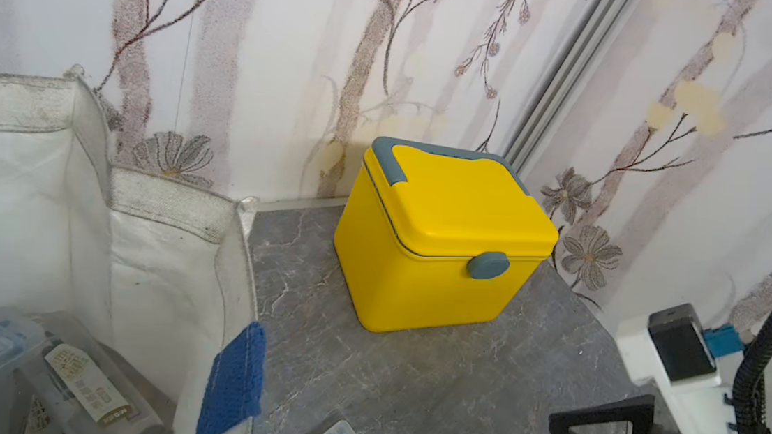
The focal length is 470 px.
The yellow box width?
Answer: About 236 mm.
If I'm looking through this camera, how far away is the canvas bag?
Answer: About 292 mm.
